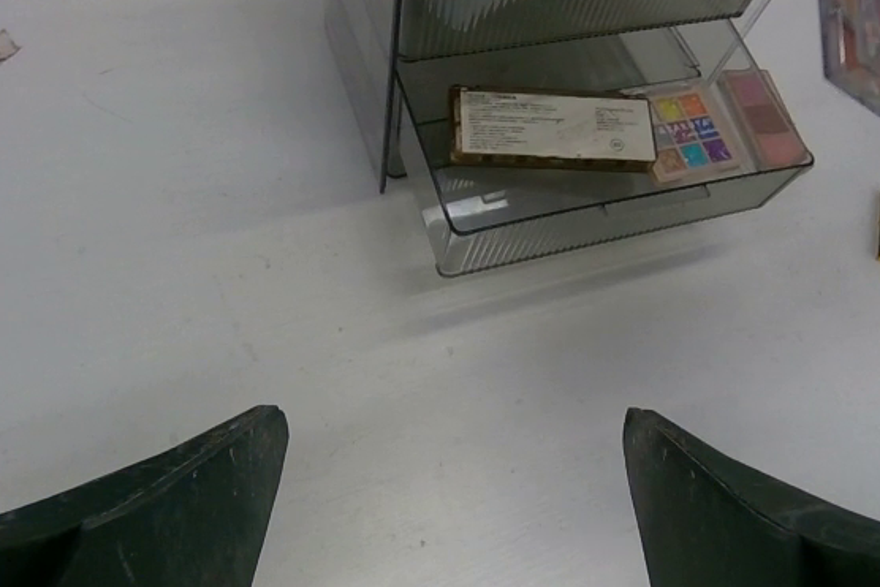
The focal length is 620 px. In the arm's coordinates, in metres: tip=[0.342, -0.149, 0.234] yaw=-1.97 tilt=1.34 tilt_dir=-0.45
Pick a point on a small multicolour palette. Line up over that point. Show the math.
Small multicolour palette: at (692, 140)
Spot straight below the gripper: (388, 552)
Error right in the picture ≈ 0.182 m
Error up in the picture ≈ 0.262 m
Picture right, in the arm's axes = (cos(yaw), sin(yaw)) = (cos(-1.97), sin(-1.97)) = (-0.389, -0.921)
Picture up, in the arm's axes = (-sin(yaw), cos(yaw)) = (0.921, -0.389)
Move = error right · picture right + error up · picture up = 0.182 · (-0.389, -0.921) + 0.262 · (0.921, -0.389) = (0.171, -0.270) m
Goal = tip + move = (0.342, -0.149) + (0.171, -0.270) = (0.513, -0.419) m
Distance to move = √(0.171² + (-0.270)²) = 0.320 m
Lined up before the move (within 0.02 m)? 0.320 ≥ 0.02, so no
